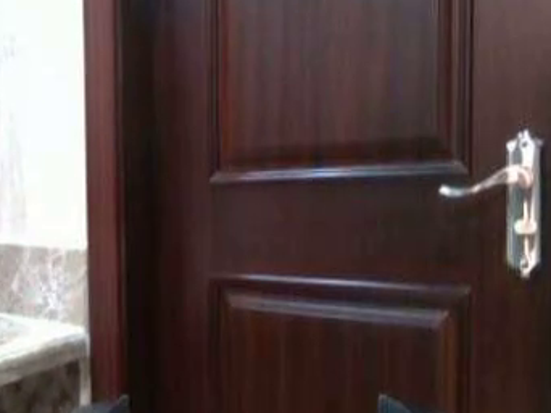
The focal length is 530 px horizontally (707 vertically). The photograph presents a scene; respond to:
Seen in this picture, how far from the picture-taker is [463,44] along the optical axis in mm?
791

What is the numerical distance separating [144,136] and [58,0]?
0.898 ft

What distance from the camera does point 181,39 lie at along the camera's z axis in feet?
3.296

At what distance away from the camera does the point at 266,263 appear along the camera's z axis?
930 millimetres

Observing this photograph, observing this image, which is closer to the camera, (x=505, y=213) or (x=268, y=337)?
(x=505, y=213)

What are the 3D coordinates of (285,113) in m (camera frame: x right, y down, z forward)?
(0.014, -0.119, 0.914)

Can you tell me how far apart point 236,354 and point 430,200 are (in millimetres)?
395

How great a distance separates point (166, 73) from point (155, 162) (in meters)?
0.131

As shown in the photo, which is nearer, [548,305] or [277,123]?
[548,305]

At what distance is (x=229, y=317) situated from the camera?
3.153 feet

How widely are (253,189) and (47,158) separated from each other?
16.87 inches

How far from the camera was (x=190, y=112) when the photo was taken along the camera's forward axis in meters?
0.996

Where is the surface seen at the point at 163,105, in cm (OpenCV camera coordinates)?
(-22.1, -14.8, 102.0)

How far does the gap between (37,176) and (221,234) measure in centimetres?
39.7

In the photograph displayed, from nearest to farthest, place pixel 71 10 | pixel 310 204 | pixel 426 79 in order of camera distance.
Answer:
pixel 426 79, pixel 310 204, pixel 71 10

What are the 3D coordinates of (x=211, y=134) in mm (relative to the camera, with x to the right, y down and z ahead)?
(-121, -100, 978)

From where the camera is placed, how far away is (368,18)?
0.852 m

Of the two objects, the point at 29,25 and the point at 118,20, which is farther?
the point at 29,25

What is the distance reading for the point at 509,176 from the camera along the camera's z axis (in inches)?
29.38

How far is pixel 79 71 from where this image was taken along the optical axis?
994 mm

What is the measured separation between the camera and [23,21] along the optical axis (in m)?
1.064

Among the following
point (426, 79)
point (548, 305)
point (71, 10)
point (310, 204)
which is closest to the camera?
point (548, 305)

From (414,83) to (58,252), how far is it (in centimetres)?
68.2
